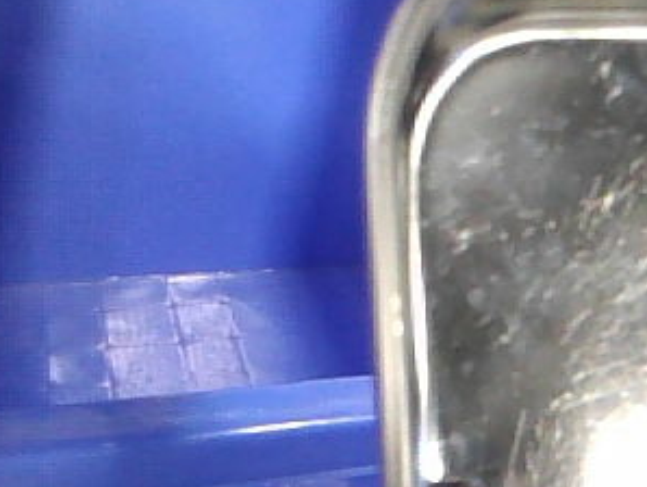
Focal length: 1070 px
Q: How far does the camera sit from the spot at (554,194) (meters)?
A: The spot at (554,194) sits about 0.155 meters away.
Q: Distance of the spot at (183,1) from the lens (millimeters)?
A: Looks like 487 millimeters.
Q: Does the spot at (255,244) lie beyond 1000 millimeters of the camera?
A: no
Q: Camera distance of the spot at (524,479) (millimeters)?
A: Around 156 millimeters.
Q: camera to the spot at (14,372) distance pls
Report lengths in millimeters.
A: Somewhere near 495 millimeters.
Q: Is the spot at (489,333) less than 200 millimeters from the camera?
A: yes
